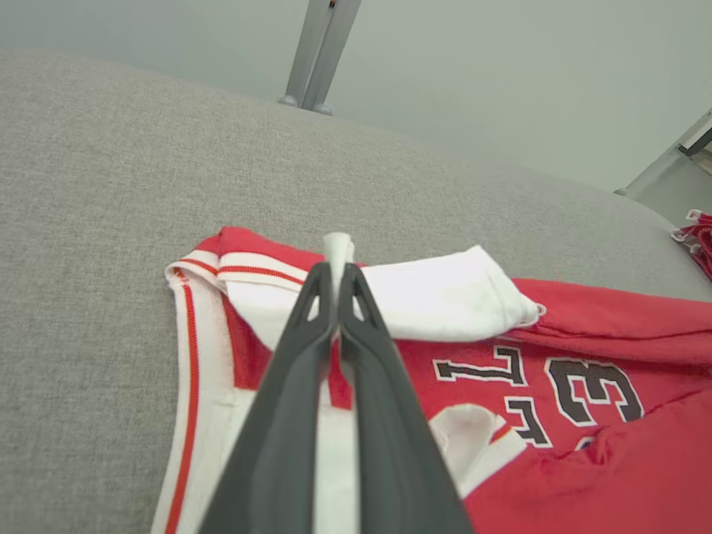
Which is the far one, the grey metal post near [314, 52] or pixel [572, 348]? the grey metal post near [314, 52]
What is the distance between the grey metal post near [314, 52] and pixel [610, 180], measured point to point, in cm? Round it. 88 centimetres
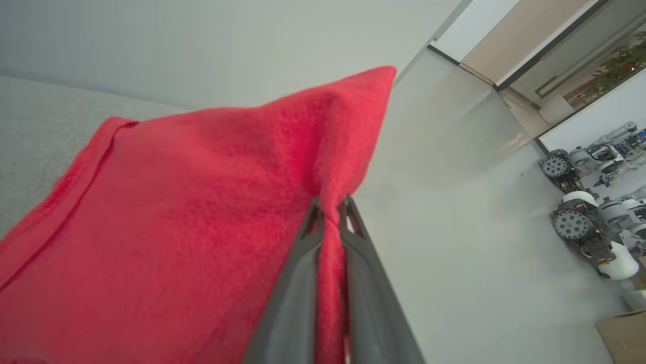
Which is the far one, pixel [101, 113] or pixel [60, 159]? pixel [101, 113]
What is the distance between pixel [101, 113] and pixel [51, 179], measured point to point, in cm? Round it. 9 centimetres
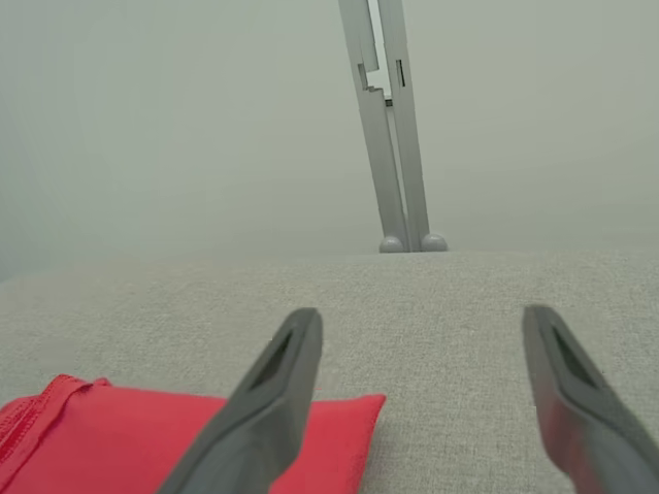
Which is the far one, pixel [473, 286] or pixel [654, 398]? pixel [473, 286]
What is the distance between pixel [589, 137] and pixel [176, 483], measured point to point, in cm? Round it. 72 centimetres
